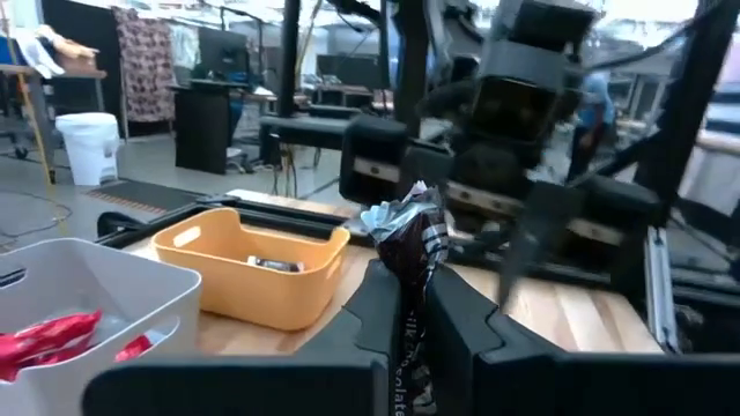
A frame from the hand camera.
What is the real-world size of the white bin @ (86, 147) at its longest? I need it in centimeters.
66.4cm
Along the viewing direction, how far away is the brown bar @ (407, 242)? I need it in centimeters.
9.6cm
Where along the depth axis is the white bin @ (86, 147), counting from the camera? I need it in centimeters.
334.3cm
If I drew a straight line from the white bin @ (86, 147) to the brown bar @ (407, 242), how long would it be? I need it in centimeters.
420.0cm
